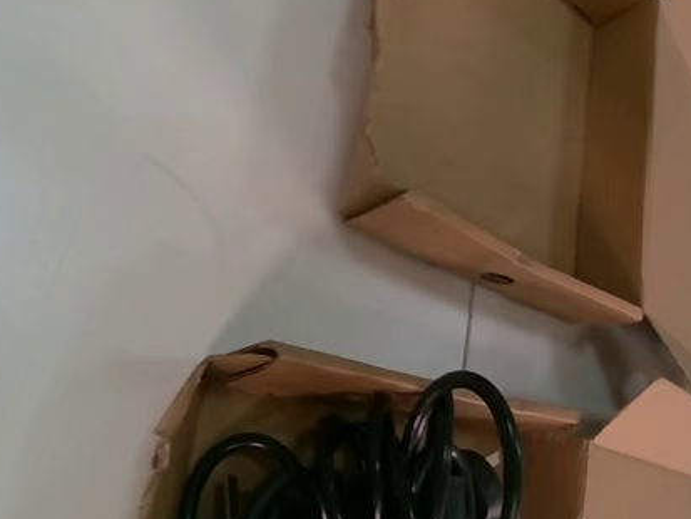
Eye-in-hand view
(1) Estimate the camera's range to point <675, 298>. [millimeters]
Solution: around 401 millimetres
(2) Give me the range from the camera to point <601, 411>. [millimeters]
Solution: around 390 millimetres
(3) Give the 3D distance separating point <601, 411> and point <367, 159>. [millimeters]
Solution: around 225 millimetres
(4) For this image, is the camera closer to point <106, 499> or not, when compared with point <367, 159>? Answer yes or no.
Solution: yes
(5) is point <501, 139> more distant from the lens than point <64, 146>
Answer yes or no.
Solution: yes
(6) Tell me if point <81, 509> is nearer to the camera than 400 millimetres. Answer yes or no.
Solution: yes
